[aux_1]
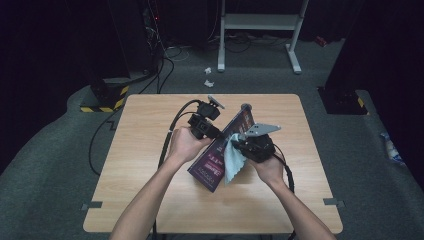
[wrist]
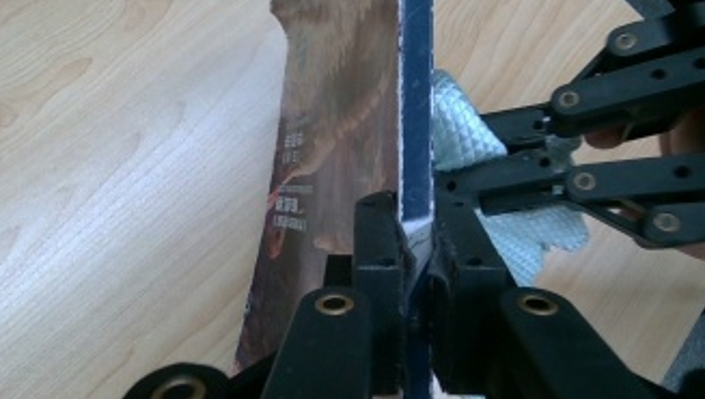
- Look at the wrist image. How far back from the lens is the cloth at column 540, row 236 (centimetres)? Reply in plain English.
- The depth of the cloth at column 540, row 236 is 17.3 cm.
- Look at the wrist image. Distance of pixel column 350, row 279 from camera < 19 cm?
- yes
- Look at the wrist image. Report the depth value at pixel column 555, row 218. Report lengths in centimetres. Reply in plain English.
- Pixel column 555, row 218 lies at roughly 16.5 cm from the camera.
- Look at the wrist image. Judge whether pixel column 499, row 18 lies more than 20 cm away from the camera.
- yes
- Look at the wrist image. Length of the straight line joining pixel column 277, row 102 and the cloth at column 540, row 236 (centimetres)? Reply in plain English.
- The straight-line distance between pixel column 277, row 102 and the cloth at column 540, row 236 is 20.0 cm.
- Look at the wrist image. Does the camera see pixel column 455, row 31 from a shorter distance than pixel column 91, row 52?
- no
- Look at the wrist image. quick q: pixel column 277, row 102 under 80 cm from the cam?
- yes
